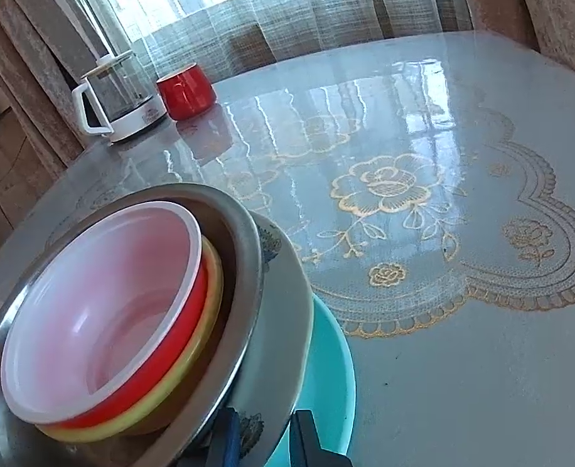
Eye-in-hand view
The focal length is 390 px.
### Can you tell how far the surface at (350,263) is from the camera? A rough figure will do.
About 239 mm.

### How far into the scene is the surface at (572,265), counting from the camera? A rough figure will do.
It's roughly 182 mm from the lens.

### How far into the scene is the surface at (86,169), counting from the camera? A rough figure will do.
Roughly 690 mm.

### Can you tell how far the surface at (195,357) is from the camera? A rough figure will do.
It's 126 mm away.

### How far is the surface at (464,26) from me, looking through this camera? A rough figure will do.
Looks like 876 mm.

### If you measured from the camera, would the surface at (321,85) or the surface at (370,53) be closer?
It looks like the surface at (321,85) is nearer.

